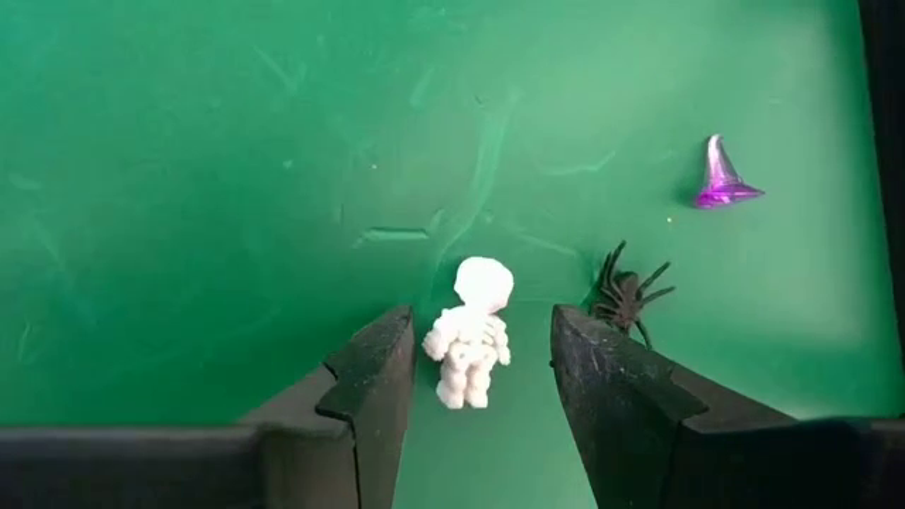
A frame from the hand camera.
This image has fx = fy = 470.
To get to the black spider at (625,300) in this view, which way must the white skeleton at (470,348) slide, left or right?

Right.

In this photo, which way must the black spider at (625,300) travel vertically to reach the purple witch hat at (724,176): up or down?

Up.

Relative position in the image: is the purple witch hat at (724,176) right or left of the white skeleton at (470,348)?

Right.

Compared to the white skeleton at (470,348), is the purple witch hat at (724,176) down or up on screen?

Up.

